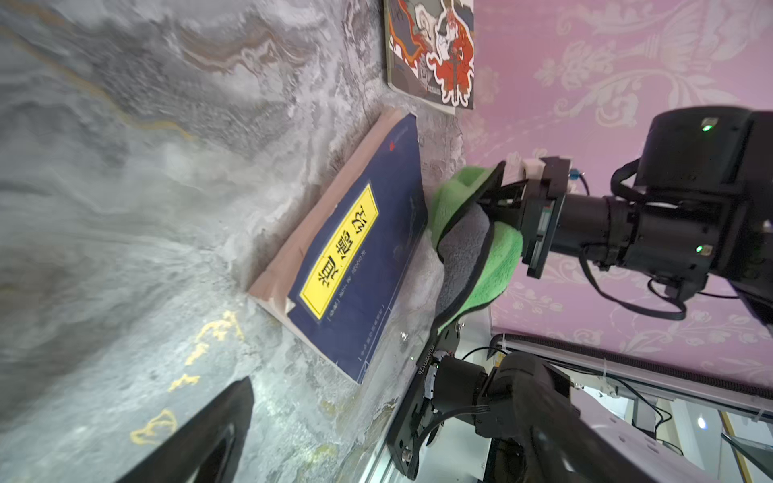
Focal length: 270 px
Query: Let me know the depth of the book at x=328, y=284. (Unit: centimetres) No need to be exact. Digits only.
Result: 19
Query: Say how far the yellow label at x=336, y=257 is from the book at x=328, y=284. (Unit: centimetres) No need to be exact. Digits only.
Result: 2
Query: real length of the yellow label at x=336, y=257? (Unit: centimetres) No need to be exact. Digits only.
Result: 9
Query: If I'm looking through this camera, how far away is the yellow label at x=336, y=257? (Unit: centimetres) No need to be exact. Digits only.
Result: 19
